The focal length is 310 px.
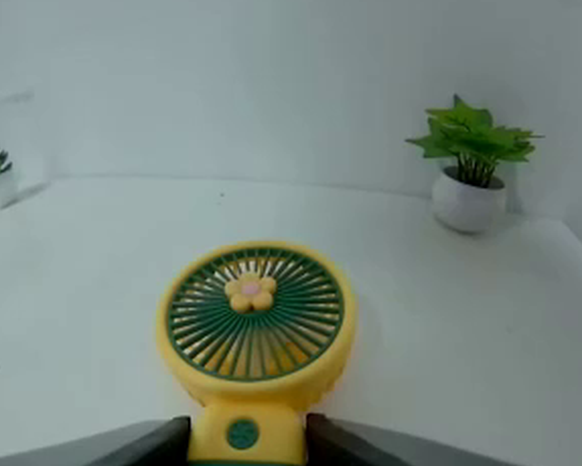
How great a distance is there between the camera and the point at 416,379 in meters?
0.13

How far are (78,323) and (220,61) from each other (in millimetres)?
266

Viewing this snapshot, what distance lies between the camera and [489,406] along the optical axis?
11.5 centimetres

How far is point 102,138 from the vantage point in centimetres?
35.3

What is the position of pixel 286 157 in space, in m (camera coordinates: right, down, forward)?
(-0.003, -0.079, 0.315)

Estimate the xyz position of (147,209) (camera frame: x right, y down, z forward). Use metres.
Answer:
(-0.141, -0.025, 0.282)

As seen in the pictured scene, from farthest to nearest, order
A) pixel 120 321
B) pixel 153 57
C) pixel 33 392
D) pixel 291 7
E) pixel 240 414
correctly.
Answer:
1. pixel 153 57
2. pixel 291 7
3. pixel 120 321
4. pixel 33 392
5. pixel 240 414

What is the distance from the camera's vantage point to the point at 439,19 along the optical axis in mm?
225

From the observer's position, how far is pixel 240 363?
0.09 meters

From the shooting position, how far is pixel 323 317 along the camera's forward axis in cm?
10.5

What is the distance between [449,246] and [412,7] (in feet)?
0.65

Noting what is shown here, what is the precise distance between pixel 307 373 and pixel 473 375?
0.310ft

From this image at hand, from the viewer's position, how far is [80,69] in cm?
31.2

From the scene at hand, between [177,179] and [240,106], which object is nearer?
[240,106]

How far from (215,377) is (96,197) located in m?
0.32

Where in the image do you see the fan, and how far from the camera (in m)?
(256,319), 0.104 m

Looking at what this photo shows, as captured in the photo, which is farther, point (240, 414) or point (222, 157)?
point (222, 157)

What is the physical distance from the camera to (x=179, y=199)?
0.978 feet
